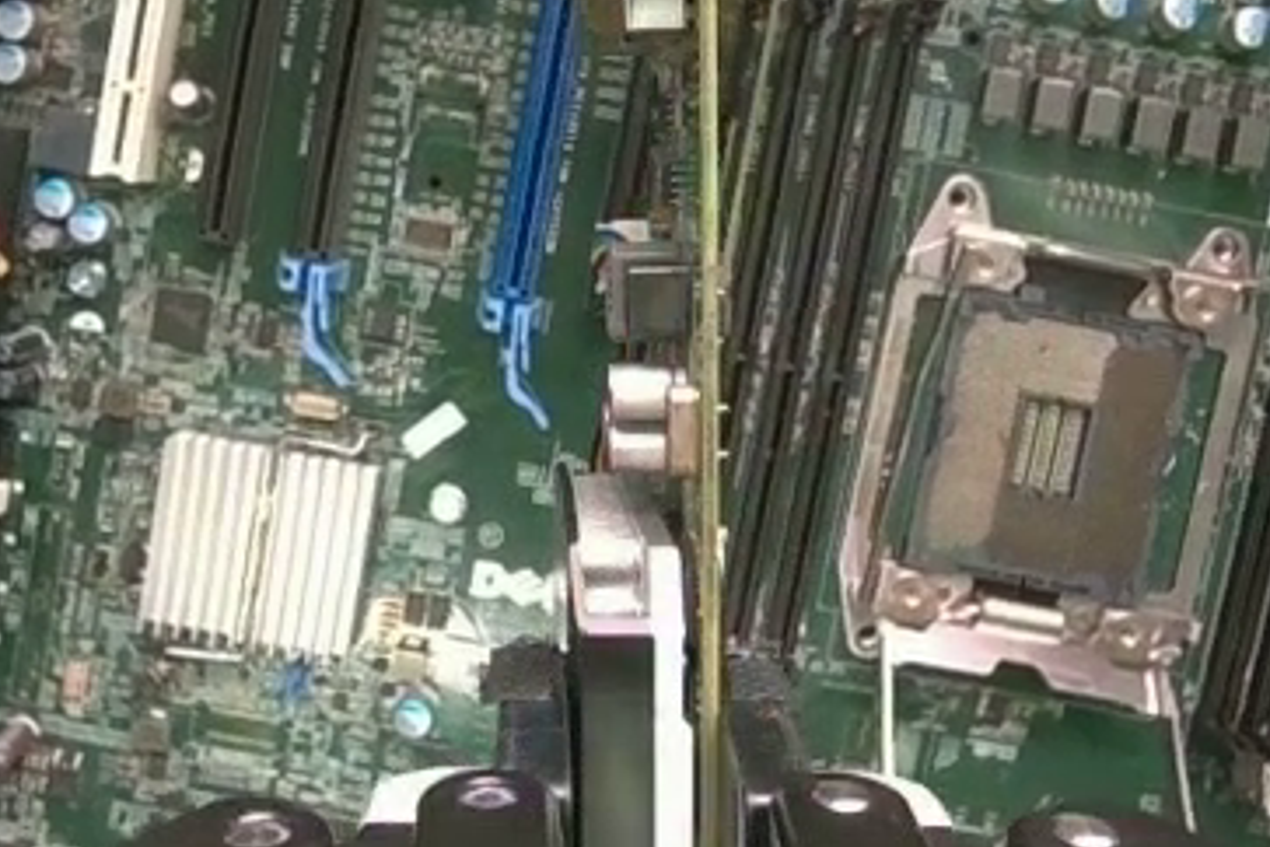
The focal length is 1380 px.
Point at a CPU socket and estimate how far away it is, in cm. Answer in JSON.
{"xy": [1054, 407], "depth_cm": 28.6}
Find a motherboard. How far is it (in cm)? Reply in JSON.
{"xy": [1145, 33], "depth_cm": 28.1}
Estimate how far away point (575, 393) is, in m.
0.286
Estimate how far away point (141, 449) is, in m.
0.288
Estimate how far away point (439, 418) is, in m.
0.287
